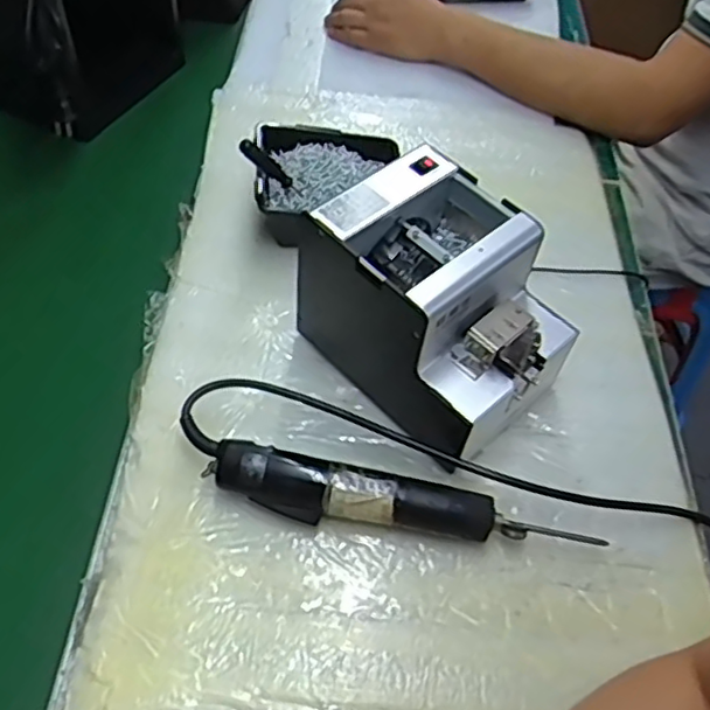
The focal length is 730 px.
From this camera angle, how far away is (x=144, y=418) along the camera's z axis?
1.858 feet

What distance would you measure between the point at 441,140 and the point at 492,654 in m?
0.55

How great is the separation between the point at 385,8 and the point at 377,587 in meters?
0.68

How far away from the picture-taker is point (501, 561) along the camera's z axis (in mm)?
522

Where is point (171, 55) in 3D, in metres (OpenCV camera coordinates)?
(-0.220, -0.358, 0.876)

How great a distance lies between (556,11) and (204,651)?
953 millimetres

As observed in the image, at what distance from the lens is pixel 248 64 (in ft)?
2.88

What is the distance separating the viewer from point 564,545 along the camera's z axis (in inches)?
20.78

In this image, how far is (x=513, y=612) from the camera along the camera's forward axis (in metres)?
0.50

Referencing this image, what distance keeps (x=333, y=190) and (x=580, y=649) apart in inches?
16.65

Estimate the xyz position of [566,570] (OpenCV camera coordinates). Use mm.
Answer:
(151, 153, 521)

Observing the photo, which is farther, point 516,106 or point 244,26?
point 244,26

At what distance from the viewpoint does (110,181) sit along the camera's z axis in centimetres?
79.7

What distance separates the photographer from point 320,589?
501 millimetres

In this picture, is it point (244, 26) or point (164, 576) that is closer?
point (164, 576)

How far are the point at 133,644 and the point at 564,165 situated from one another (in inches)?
24.21

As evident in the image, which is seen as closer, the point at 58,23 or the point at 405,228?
the point at 405,228

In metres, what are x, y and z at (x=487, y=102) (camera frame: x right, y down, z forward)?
(0.153, -0.292, 0.847)

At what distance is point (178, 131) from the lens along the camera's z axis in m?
0.81

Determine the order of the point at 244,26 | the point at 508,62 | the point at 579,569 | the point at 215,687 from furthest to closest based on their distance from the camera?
1. the point at 244,26
2. the point at 508,62
3. the point at 579,569
4. the point at 215,687

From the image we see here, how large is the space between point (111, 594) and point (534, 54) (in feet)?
2.29

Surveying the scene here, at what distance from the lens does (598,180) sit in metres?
0.78

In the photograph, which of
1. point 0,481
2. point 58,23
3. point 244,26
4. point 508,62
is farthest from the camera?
point 244,26
